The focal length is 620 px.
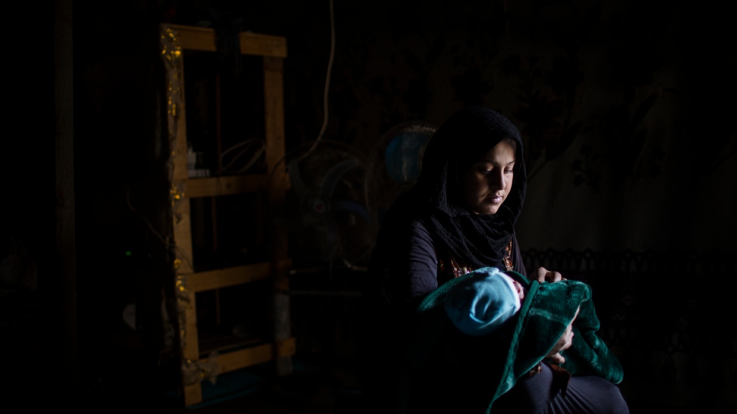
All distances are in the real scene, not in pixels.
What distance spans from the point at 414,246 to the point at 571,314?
425mm

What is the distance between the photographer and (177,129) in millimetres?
2486

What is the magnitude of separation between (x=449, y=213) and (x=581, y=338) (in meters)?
0.45

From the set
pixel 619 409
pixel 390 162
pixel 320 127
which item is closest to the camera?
pixel 619 409

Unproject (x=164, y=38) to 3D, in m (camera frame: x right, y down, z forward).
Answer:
(-0.79, -0.65, 2.39)

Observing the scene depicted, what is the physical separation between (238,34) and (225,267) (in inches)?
39.5

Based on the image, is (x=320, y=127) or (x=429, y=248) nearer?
(x=429, y=248)

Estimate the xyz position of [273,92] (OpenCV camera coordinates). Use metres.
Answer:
(-0.43, -0.52, 2.81)

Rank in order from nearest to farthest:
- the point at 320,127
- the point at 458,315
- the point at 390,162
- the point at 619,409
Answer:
the point at 458,315 → the point at 619,409 → the point at 390,162 → the point at 320,127

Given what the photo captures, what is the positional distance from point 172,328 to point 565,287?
1.77m

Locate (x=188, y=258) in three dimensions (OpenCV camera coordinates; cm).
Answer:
(-75, 21, 255)

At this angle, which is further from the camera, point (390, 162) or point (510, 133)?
point (390, 162)

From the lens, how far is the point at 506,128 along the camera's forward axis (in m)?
1.62

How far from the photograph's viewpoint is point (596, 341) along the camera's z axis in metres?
1.54

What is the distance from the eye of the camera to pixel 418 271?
5.02 ft

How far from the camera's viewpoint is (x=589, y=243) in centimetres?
259

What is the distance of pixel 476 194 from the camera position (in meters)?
1.67

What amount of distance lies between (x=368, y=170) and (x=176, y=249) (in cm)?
85

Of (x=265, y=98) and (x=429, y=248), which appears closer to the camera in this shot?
(x=429, y=248)

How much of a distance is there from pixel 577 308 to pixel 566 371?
0.22 m

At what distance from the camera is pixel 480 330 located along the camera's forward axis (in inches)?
50.2

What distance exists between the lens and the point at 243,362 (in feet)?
9.20

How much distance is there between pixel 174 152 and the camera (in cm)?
248
